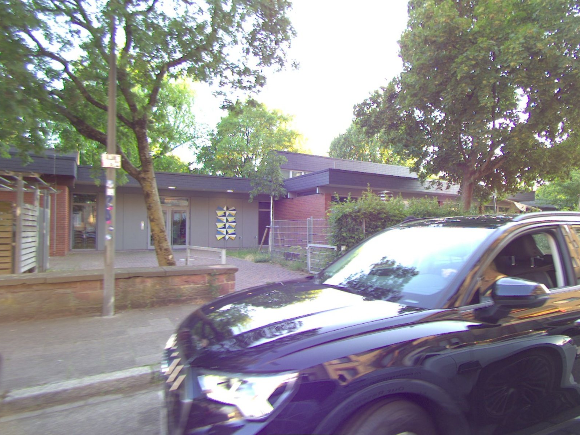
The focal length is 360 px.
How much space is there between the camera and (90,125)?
25.0 ft

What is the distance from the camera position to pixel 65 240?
1575 centimetres

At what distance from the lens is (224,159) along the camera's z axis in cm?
3554

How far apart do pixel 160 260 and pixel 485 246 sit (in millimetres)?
7100

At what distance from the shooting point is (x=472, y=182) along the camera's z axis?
13.9 m

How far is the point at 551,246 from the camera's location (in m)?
2.30

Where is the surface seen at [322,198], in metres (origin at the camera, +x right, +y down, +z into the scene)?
(1.59, -0.89, 17.03)

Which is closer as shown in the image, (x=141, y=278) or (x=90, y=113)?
(x=141, y=278)

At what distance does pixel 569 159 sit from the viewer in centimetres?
1516

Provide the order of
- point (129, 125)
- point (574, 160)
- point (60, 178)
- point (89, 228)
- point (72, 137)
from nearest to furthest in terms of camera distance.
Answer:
point (129, 125)
point (72, 137)
point (574, 160)
point (60, 178)
point (89, 228)

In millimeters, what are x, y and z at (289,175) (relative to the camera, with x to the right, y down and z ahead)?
(16, -2146, 19243)

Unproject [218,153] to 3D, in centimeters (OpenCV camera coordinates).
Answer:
(-708, -608, 3564)

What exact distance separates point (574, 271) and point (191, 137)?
147 ft

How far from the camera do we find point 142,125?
25.4ft

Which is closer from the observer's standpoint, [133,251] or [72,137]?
[72,137]

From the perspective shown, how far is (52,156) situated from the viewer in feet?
45.5

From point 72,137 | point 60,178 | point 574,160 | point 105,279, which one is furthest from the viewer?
point 60,178

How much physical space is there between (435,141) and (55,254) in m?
15.2

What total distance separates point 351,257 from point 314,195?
47.6 feet

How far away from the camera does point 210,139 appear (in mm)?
38396

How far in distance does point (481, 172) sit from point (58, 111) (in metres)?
13.0

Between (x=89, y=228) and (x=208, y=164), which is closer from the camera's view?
(x=89, y=228)

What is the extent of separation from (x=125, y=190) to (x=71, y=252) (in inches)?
162
